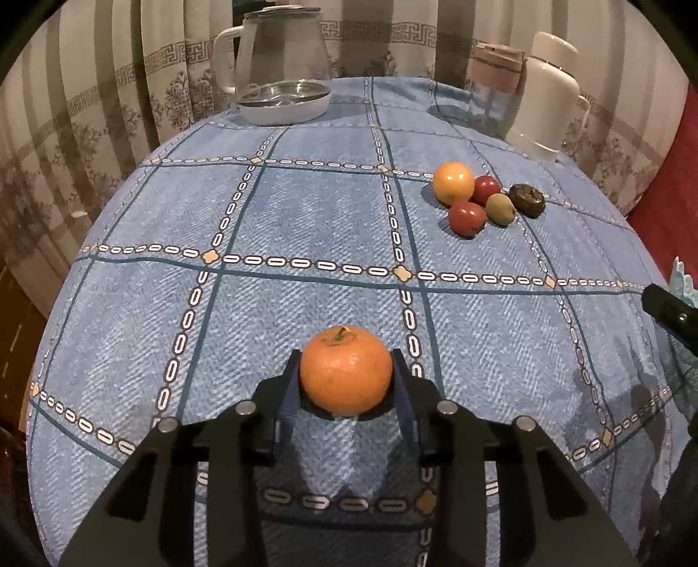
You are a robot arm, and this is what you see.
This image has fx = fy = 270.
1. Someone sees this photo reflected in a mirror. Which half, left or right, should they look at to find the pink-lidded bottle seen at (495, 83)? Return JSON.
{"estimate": "left"}
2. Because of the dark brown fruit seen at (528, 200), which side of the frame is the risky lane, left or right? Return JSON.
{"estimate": "right"}
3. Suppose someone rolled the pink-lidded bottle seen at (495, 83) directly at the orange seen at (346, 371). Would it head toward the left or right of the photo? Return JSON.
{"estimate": "left"}
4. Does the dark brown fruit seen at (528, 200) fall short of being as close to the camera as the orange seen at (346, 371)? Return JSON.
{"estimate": "yes"}
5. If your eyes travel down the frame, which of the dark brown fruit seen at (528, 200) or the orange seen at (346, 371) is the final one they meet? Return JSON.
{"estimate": "the orange"}
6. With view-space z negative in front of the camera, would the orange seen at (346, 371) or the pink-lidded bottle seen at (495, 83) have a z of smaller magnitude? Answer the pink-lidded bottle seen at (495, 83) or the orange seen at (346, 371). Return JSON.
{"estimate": "the orange"}
